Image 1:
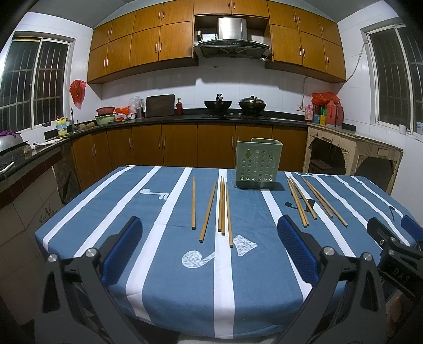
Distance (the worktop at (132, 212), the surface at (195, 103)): 192 cm
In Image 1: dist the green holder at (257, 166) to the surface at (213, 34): 216 cm
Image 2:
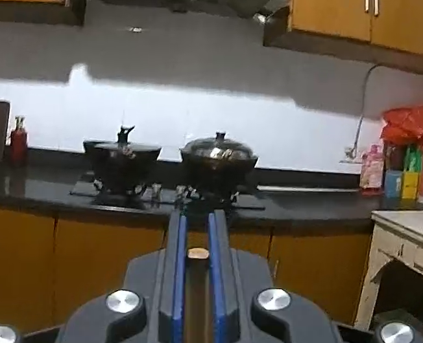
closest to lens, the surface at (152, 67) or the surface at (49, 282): the surface at (49, 282)
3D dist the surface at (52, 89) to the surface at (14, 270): 88 cm
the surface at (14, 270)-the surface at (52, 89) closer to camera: the surface at (14, 270)
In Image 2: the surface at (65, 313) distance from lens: 133 cm
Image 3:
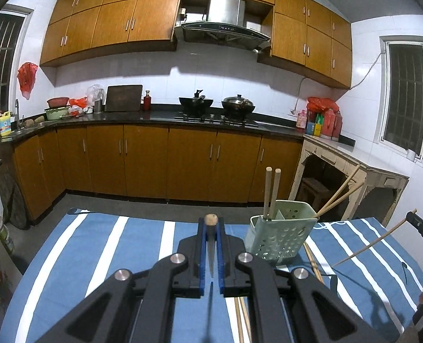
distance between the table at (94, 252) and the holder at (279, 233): 39 cm
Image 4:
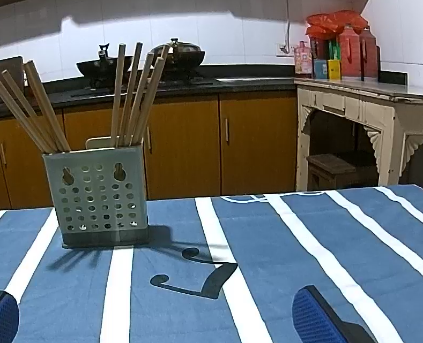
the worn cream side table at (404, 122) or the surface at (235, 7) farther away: the surface at (235, 7)
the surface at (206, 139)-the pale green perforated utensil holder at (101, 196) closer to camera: the pale green perforated utensil holder at (101, 196)
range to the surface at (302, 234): 47 cm
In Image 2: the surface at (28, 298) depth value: 130 cm
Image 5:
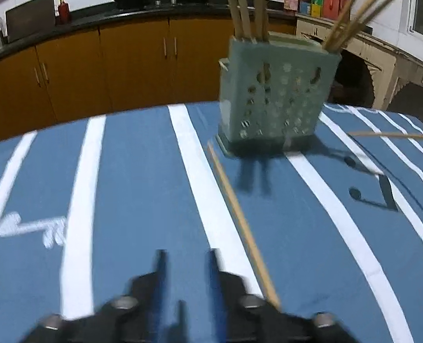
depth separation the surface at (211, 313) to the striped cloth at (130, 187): 9 cm
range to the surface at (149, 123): 34 cm
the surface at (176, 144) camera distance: 30 cm
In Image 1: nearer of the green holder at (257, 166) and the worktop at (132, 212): the worktop
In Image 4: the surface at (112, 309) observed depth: 31 cm
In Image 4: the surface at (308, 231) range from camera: 48 cm
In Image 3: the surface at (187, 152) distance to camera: 143 cm
